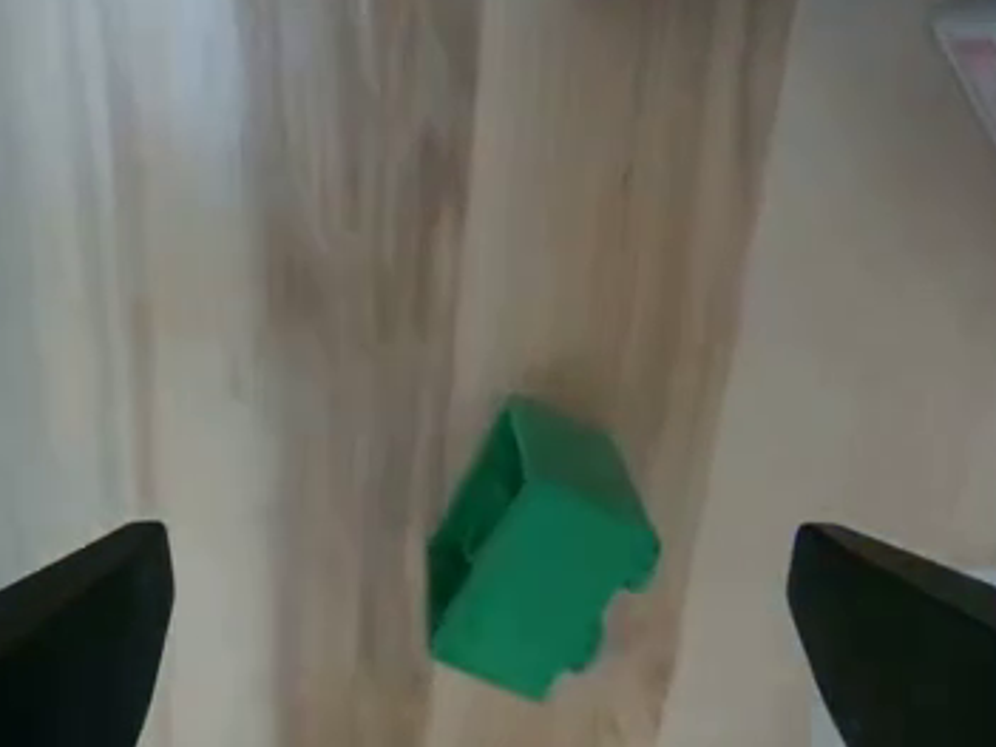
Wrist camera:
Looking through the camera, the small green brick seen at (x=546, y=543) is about 4.8 in away.
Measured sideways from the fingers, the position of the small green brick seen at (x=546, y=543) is 0.3 in to the right.
